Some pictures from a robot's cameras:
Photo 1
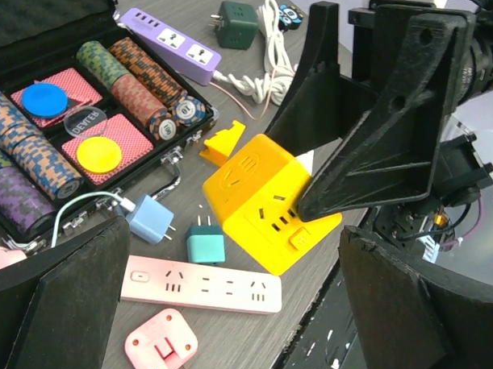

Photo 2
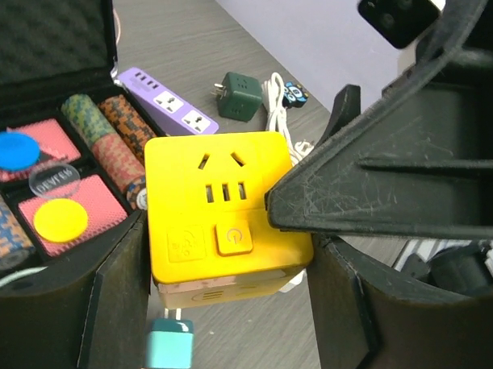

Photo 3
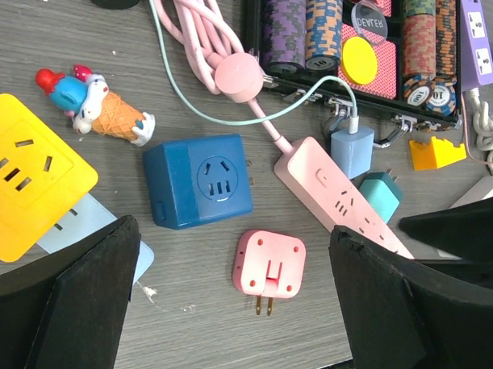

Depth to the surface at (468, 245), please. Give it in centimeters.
26.5 cm.
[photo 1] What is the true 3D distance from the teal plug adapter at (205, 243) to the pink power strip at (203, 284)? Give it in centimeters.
4.8 cm.
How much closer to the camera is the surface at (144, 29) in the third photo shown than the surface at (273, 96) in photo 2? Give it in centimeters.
34.5 cm.
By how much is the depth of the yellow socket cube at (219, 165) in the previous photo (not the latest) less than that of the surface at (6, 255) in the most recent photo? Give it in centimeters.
2.3 cm.
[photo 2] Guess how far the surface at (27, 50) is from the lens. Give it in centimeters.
39.5 cm.
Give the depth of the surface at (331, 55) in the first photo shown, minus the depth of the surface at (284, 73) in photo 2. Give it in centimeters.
-52.0 cm.
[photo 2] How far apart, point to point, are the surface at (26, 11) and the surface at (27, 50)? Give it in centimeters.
4.2 cm.
